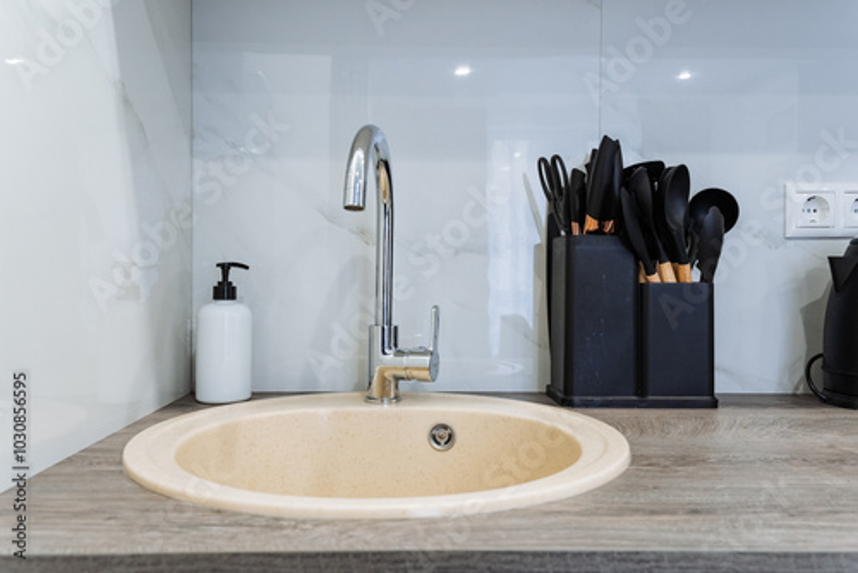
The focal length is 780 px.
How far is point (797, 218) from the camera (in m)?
1.112
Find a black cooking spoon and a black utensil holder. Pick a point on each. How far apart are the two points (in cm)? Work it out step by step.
Black cooking spoon: at (649, 222), depth ≈ 97.0 cm
Black utensil holder: at (625, 331), depth ≈ 98.5 cm
Difference in the image plane ≈ 14.1 cm
Depth difference = 98.5 - 97.0 = 1.5 cm
Total distance = √(difference in the image plane² + depth difference²) = √(14.1² + 1.5²) = 14.2 cm
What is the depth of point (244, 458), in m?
0.911
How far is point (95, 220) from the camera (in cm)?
81.5
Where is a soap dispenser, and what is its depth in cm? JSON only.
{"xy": [223, 343], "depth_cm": 98.3}
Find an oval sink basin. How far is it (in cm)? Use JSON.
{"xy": [376, 455], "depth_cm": 96.3}
